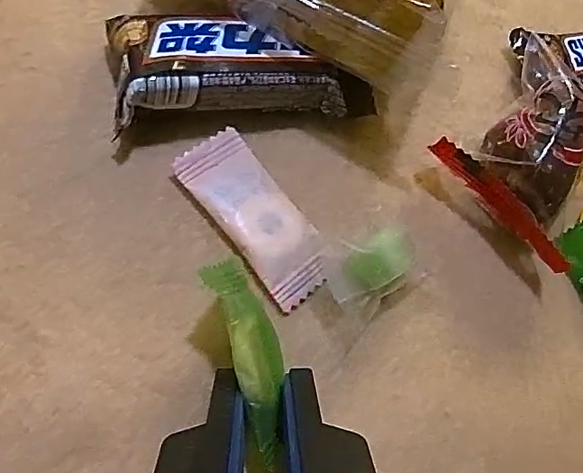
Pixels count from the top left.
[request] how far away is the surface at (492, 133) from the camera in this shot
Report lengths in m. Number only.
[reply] 0.164
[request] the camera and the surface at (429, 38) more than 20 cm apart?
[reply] No
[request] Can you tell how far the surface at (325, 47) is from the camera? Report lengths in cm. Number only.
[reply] 14.2
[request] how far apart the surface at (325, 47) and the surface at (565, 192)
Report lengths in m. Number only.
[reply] 0.082
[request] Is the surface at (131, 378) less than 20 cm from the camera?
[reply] Yes
